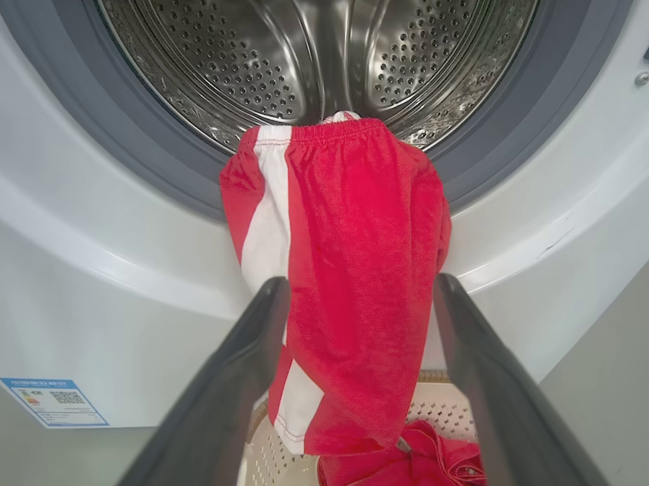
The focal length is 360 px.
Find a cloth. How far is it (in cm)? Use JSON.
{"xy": [335, 203], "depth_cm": 23.8}
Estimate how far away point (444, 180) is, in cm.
26.8
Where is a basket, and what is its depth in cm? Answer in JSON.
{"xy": [276, 472], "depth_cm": 38.5}
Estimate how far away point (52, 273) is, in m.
0.25
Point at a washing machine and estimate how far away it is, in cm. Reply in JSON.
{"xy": [579, 83], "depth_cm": 22.3}
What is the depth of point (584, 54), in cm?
21.1
